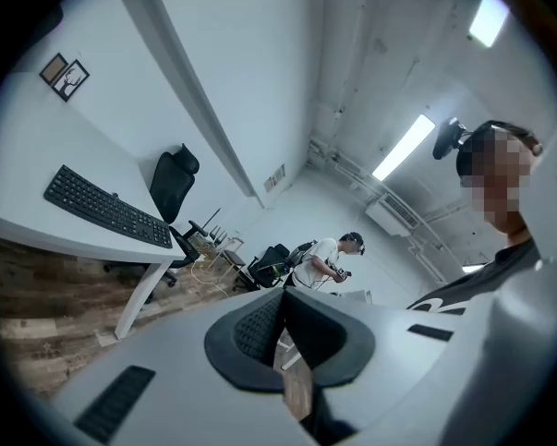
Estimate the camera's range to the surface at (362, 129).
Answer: 1.6 m
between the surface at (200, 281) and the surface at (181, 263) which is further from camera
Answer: The surface at (200, 281)
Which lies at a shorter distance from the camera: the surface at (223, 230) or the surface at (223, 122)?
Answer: The surface at (223, 122)
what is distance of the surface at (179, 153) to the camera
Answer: 0.9 m
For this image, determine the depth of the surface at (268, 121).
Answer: 1.4 m
